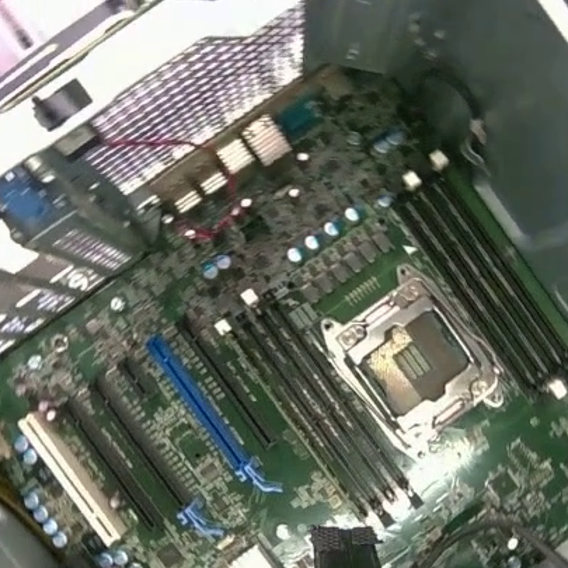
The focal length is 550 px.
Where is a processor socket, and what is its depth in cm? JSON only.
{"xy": [407, 355], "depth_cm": 33.2}
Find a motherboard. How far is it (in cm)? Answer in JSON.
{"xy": [333, 348], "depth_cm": 32.9}
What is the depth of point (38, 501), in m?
0.315
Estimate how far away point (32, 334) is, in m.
0.320
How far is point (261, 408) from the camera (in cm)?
32.9
